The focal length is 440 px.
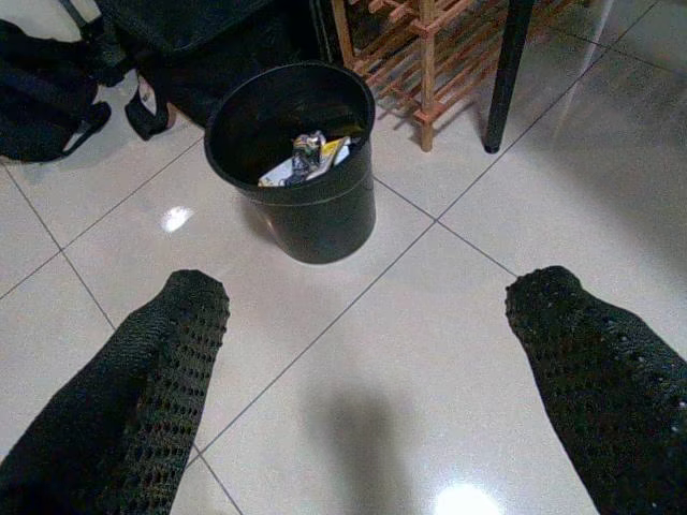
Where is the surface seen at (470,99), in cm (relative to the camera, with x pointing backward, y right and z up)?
(-91.6, 26.1, 31.5)

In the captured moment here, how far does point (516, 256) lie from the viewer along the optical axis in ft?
2.455

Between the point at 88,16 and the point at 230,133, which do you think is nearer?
the point at 230,133

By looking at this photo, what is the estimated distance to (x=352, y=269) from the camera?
78.9 cm

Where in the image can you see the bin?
(317,220)

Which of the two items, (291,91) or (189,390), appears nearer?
(189,390)

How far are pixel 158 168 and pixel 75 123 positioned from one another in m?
0.290

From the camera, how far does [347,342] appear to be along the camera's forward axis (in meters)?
0.728

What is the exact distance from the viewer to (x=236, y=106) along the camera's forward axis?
2.268ft

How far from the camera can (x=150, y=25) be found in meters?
0.850

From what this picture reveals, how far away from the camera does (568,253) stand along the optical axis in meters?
0.734

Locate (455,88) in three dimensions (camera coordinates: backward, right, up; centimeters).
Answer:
(-90.0, 22.6, 33.2)

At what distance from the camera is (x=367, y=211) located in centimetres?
75.1

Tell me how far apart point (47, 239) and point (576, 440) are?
3.678ft

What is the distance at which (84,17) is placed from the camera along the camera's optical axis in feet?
3.803

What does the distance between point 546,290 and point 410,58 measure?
0.961 metres

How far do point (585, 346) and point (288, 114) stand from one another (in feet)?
2.431

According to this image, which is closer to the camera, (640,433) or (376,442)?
(640,433)
